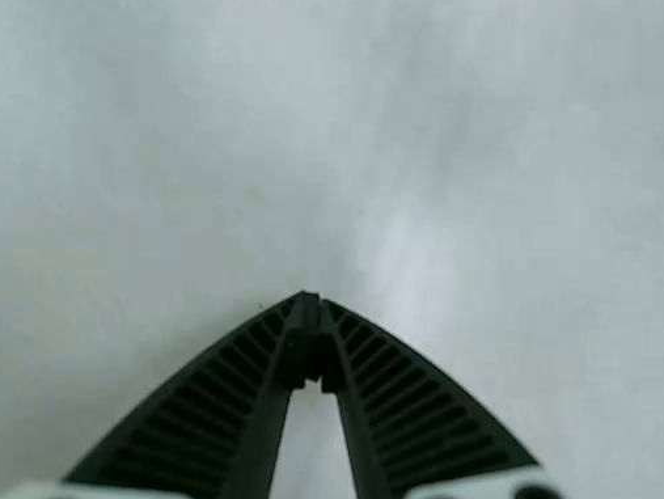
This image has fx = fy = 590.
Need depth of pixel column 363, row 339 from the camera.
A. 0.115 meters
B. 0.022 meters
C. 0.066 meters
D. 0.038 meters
A

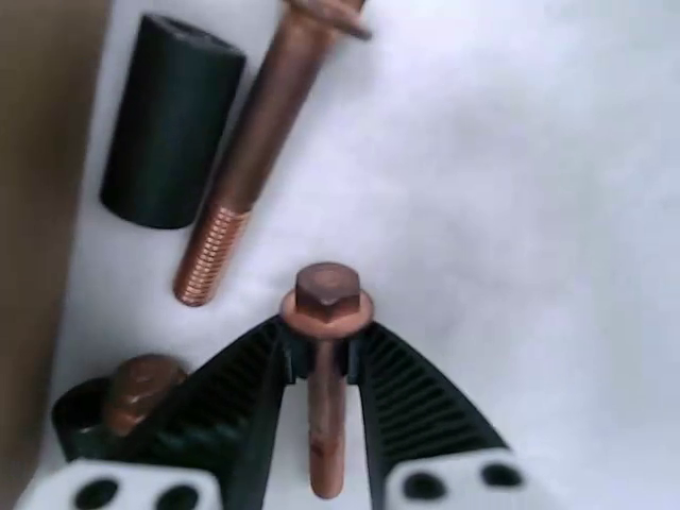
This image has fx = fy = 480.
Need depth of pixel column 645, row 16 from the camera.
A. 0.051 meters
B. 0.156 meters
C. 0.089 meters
C

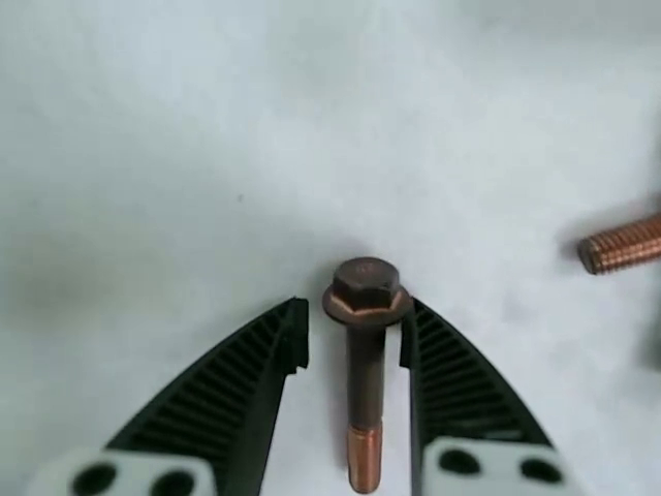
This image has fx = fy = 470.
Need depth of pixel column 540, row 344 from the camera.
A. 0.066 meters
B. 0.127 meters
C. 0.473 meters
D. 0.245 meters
B

